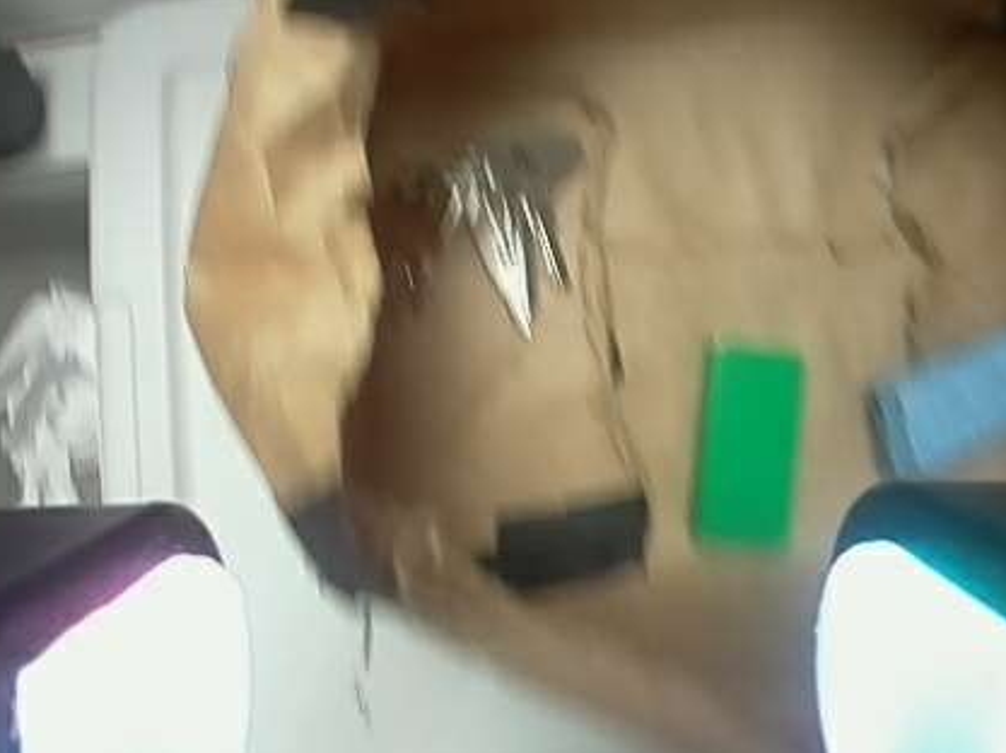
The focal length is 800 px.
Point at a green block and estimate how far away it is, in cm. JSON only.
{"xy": [749, 445], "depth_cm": 24.5}
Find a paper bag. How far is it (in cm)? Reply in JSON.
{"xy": [271, 206], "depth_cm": 15.9}
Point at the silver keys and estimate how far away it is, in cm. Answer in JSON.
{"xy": [503, 218], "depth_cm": 26.2}
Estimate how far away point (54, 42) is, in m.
0.288
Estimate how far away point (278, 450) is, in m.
0.142
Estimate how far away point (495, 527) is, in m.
0.249
